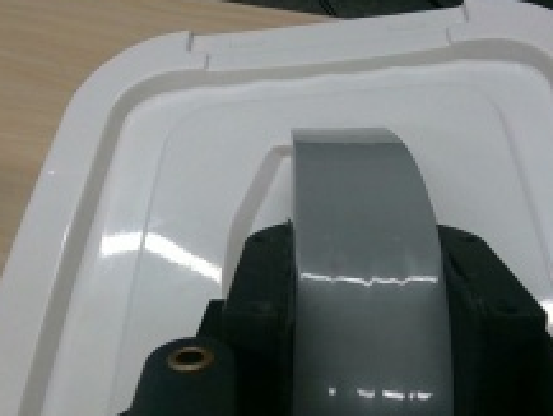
- viewer distance to the surface at (508, 381): 7.1 cm.
- farther from camera (the surface at (19, 182) vs the surface at (77, 77)): The surface at (77, 77).
- distance from camera to the surface at (36, 6): 44.3 cm.
- distance camera to the surface at (373, 363): 7.8 cm.
- the surface at (533, 358) camera distance: 7.0 cm.
- the surface at (454, 353) depth value: 7.9 cm.
